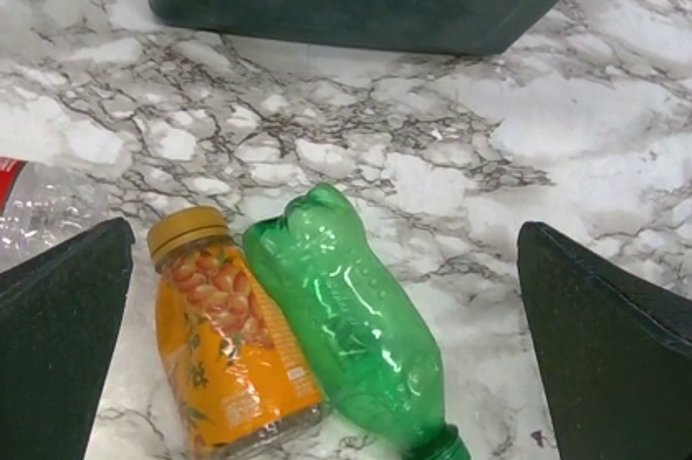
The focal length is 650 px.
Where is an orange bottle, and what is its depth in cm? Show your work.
Pixel: (239, 374)
Endpoints: (159, 222), (265, 447)
Size in the image = √((265 − 159)² + (447 − 222)²) = 249 px
True size ≈ 11.4 cm
Distance = focal length × true size / size in the image = 650 × 11.4 / 249 = 29.8 cm
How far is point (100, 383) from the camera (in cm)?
13.2
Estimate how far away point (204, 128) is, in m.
0.389
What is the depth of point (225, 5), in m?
0.391
